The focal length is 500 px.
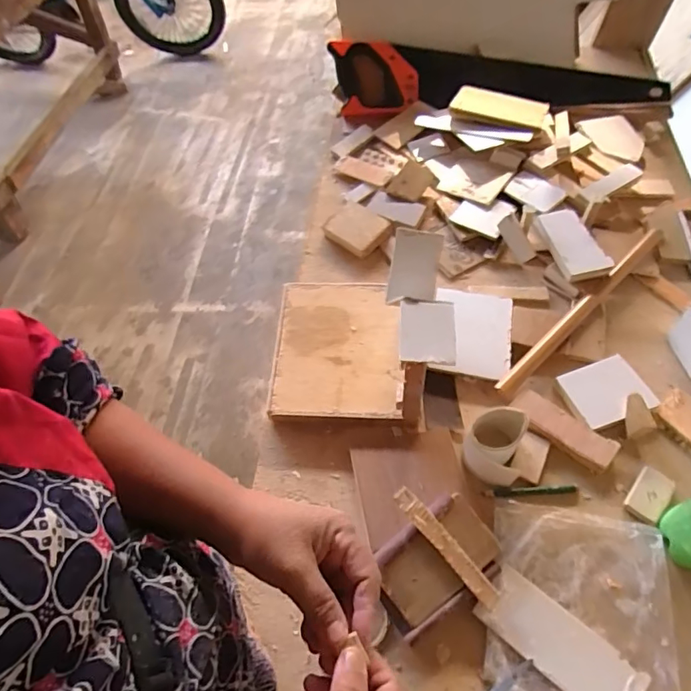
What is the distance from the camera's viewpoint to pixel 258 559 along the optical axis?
334 mm

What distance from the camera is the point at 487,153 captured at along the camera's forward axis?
709mm

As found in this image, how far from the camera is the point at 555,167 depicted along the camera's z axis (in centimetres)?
70.3

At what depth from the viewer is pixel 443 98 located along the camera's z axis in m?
0.786

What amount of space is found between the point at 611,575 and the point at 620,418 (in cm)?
15.0

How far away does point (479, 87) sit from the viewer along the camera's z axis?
76.5 centimetres

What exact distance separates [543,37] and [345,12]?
35.5 centimetres

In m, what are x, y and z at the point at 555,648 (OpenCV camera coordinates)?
(0.169, 0.244, 0.400)

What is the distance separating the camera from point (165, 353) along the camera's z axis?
5.337 ft

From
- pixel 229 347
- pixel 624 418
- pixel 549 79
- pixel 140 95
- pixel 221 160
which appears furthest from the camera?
pixel 140 95

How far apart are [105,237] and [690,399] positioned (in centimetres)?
198.8

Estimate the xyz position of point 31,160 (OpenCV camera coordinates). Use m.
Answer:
(-1.220, -0.718, 1.924)

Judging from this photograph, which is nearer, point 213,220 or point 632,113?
point 632,113

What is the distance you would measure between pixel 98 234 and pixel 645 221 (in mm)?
1908

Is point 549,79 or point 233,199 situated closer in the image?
point 549,79

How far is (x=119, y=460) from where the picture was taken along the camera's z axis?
36.2cm

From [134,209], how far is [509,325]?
6.163ft

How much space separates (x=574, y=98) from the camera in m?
0.770

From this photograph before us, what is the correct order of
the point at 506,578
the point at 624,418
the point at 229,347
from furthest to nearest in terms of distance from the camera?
the point at 229,347
the point at 624,418
the point at 506,578

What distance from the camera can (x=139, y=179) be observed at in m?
2.169

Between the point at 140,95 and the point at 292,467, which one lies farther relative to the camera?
the point at 140,95

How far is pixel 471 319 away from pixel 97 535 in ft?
1.464

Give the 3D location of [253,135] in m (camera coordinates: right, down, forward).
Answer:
(-0.416, -0.951, 2.249)
